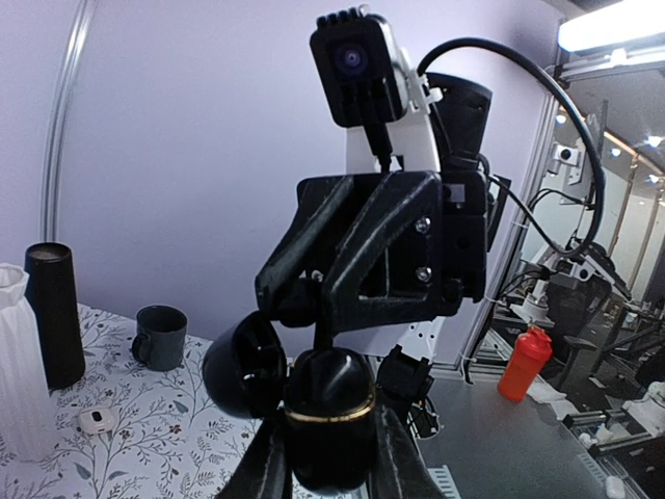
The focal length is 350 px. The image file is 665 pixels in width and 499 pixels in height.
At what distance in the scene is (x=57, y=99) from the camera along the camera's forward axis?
0.550 m

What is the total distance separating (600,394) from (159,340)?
3.306 metres

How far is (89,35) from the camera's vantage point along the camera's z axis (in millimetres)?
543

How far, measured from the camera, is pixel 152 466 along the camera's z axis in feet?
1.162

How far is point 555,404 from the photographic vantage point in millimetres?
685

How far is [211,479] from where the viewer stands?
368mm

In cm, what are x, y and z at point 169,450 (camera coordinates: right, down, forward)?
(-21.5, 27.8, 39.0)

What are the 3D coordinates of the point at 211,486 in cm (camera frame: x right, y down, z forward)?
(-14.9, 30.4, 35.9)

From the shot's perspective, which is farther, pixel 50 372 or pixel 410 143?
pixel 50 372

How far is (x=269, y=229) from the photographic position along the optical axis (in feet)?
2.245

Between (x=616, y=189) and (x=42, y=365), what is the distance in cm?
471.2

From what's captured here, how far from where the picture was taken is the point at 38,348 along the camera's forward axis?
28.7 cm

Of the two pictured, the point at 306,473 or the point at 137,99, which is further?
the point at 137,99

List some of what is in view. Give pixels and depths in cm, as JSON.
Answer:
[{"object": "black charging case", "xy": [330, 416], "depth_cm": 7.0}]

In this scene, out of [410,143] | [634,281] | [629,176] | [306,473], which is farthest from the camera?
[634,281]

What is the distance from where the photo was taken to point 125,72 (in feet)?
1.891

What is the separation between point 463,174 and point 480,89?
0.084 m

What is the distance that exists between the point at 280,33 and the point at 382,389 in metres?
0.656
